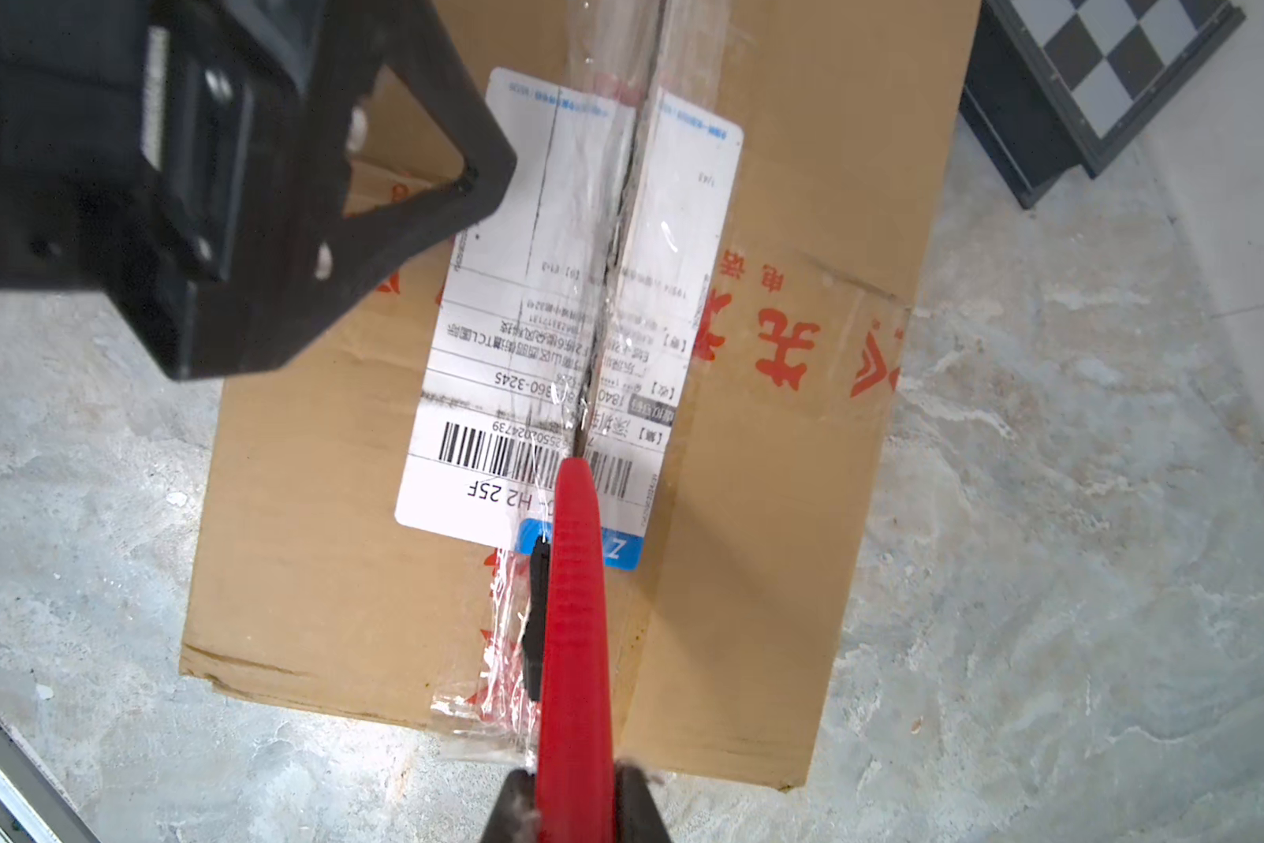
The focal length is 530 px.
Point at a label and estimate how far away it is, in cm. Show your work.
Pixel: (523, 292)
Endpoints: (444, 289), (692, 344)
Apparent size = √((692 - 444)² + (344 - 289)²) = 254 px
Actual size ≈ 7.5 cm
Depth = focal length · actual size / apparent size = 530 · 7.5 / 254 = 15.6 cm
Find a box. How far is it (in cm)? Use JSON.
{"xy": [339, 604], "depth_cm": 15.6}
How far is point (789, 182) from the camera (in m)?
0.16
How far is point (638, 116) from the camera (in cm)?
15.6
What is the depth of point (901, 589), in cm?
32.7
